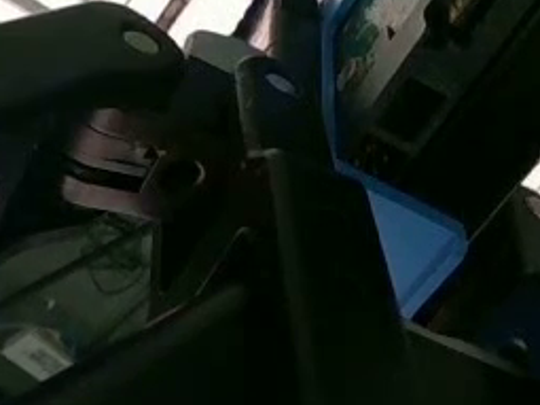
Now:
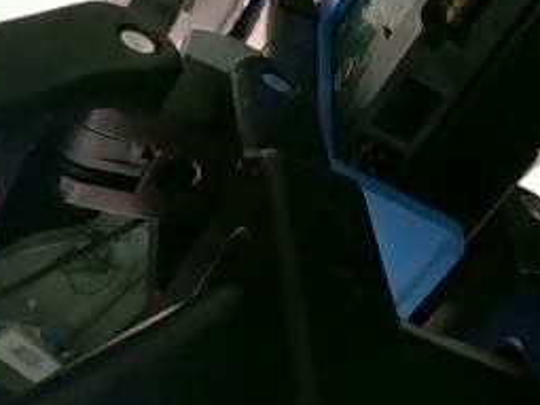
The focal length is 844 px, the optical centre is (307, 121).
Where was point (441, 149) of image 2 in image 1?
moved
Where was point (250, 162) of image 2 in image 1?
on the gripper
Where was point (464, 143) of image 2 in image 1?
moved
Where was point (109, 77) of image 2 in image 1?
on the gripper
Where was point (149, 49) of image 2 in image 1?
on the gripper
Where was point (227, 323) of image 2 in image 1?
on the gripper
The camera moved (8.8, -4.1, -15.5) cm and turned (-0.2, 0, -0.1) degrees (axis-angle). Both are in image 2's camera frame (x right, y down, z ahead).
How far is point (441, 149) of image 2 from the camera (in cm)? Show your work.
Same point in image 1: it moved, so can't triangulate
Estimated depth ≈ 12.8 cm
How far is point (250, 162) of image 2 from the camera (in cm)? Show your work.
Same point in image 1: it moves with the camera, so can't triangulate
Estimated depth ≈ 9.9 cm
